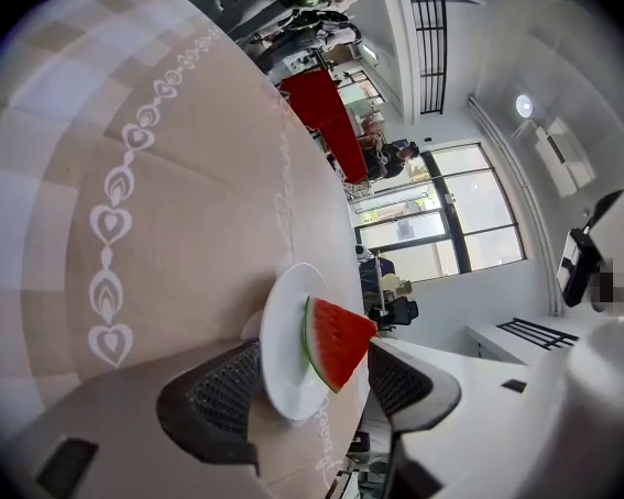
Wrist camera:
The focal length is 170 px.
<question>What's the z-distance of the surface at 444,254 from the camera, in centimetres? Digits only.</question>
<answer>332.1</answer>
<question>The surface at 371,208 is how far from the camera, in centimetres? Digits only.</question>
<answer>430.5</answer>
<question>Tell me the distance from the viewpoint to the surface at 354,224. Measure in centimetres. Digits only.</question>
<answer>440.1</answer>
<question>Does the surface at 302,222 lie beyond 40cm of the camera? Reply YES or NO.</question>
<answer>NO</answer>
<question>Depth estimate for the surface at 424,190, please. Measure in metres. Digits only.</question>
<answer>3.725</answer>
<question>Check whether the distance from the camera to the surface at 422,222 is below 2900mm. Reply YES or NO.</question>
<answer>NO</answer>
